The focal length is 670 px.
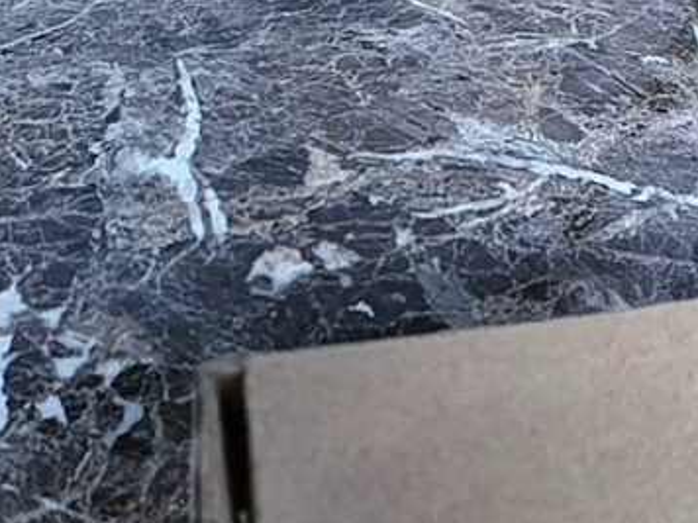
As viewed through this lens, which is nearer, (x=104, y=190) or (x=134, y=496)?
(x=134, y=496)

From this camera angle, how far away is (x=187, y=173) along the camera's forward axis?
176 mm

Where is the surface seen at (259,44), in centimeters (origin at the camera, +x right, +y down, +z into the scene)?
(-2.8, -7.2, 21.2)

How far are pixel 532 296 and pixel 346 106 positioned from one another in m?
0.079

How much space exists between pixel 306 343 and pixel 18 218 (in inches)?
3.20

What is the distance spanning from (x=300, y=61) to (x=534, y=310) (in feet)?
0.349

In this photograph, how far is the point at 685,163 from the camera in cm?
22.0

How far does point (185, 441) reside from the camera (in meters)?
0.136

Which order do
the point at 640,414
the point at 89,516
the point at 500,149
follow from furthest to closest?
1. the point at 500,149
2. the point at 640,414
3. the point at 89,516

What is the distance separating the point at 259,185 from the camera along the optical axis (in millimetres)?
178

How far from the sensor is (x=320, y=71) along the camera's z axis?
0.685ft

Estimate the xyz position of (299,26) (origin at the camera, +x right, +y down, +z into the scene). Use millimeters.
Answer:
(-16, -80, 221)

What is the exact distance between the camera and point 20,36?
0.198 m

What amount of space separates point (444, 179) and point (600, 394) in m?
0.076

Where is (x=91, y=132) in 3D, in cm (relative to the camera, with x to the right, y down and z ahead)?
(-7.2, -3.7, 17.9)

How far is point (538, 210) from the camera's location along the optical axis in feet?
0.631

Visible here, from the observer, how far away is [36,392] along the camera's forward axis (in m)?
0.135

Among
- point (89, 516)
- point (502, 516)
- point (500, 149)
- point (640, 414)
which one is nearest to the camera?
point (89, 516)

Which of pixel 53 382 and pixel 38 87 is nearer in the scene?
pixel 53 382

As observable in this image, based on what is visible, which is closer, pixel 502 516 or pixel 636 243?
pixel 502 516

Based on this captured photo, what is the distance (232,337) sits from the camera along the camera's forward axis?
0.498ft

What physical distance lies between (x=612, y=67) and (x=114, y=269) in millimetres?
199

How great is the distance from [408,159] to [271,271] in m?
0.057
